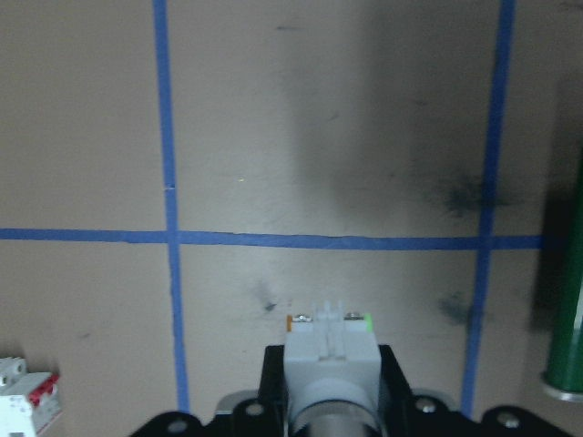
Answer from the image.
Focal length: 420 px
Query: distance from camera to the button near (x=331, y=346)?
Result: roughly 13.9 centimetres
Query: distance from camera to the point at (x=450, y=59)?
Result: roughly 29.3 centimetres
Query: distance from camera to the point at (x=411, y=45)?
Result: roughly 29.4 centimetres
Query: distance from camera to the point at (x=167, y=339)?
Result: roughly 36.3 centimetres
Query: distance from camera to the point at (x=231, y=219)?
Result: roughly 33.4 centimetres
Query: distance from camera to the point at (x=435, y=376)?
Result: roughly 34.5 centimetres
